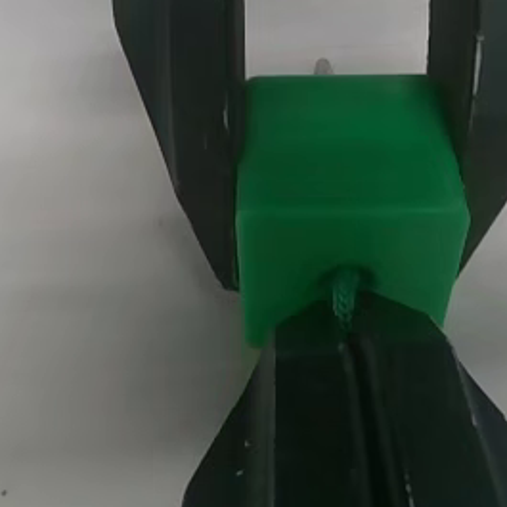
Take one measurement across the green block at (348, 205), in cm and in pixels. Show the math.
Physical size ≈ 2.6 cm
Edges: (236, 213), (463, 197)
Size in pixels = √((463 - 236)² + (213 - 197)²) = 228 px
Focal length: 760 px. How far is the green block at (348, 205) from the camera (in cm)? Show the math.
Distance = focal length · physical size / size in pixels = 760 · 2.6 / 228 = 8.7 cm
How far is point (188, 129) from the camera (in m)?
0.096
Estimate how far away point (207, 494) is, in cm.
7.0
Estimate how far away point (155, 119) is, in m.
0.098
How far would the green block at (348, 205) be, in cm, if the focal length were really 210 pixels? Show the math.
Distance = focal length · physical size / size in pixels = 210 · 2.6 / 228 = 2.4 cm
